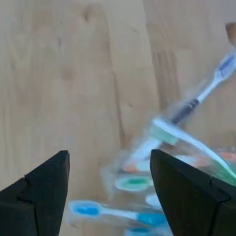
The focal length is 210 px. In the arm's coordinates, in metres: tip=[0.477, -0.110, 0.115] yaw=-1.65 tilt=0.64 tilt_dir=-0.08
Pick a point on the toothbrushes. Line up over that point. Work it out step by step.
Toothbrushes: pixel (192, 157)
Going straight down, the gripper lands at: (99, 170)
Error right in the image ≈ 0.089 m
Error up in the image ≈ 0.011 m
Image right, in the arm's axes = (cos(yaw), sin(yaw)) = (cos(-1.65), sin(-1.65)) = (-0.079, -0.997)
Image up, in the arm's axes = (-sin(yaw), cos(yaw)) = (0.997, -0.079)
Move = error right × image right + error up × image up = 0.089 × (-0.079, -0.997) + 0.011 × (0.997, -0.079) = (0.004, -0.090) m
Goal = tip + move = (0.477, -0.110) + (0.004, -0.090) = (0.481, -0.200) m
Length of the move = √(0.004² + (-0.090)²) = 0.090 m
Lined up before moving (within 0.02 m)? 0.090 ≥ 0.02, so no
